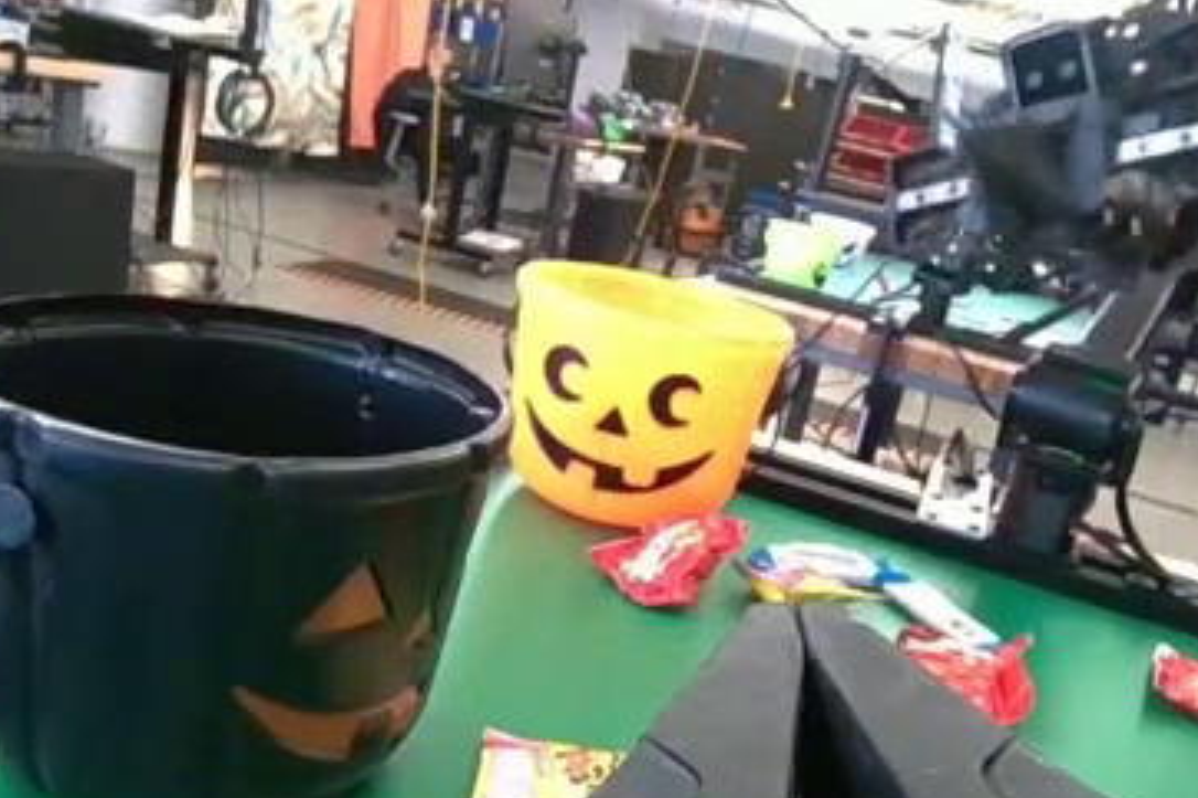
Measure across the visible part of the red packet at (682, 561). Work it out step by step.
Actual size: about 7.1 cm
Opposite edges: (610, 576), (737, 550)
Size in the image = sqrt((737 - 610)^2 + (576 - 550)^2) = 130 px
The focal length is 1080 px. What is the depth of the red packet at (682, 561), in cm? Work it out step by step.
Distance = focal length * actual size / size in the image = 1080 * 7.1 / 130 = 59.0 cm
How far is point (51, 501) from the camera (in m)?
0.266
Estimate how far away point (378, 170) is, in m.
4.732
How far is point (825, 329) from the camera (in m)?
1.833
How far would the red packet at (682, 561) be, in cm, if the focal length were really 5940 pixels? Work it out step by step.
Distance = focal length * actual size / size in the image = 5940 * 7.1 / 130 = 324.4 cm
